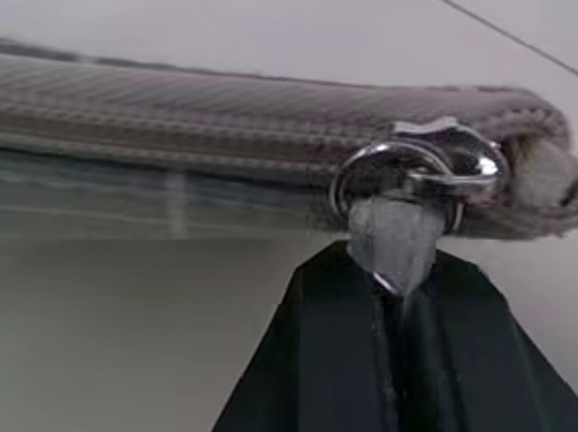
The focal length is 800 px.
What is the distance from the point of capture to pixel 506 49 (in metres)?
0.233

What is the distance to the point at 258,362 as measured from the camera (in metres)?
0.071

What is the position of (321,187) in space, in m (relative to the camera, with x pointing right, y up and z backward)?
(0.003, 0.003, -0.083)

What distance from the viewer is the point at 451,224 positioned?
8.3 cm

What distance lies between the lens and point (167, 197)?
8.3 centimetres

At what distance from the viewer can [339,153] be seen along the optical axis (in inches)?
3.15

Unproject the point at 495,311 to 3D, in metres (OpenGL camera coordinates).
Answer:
(0.019, -0.009, -0.073)

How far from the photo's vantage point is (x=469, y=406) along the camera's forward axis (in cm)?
6.5

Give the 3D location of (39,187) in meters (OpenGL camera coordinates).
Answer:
(-0.025, 0.003, -0.081)

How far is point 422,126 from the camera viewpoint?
0.079 meters

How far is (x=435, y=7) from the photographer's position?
0.803ft

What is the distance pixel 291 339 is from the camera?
0.233ft
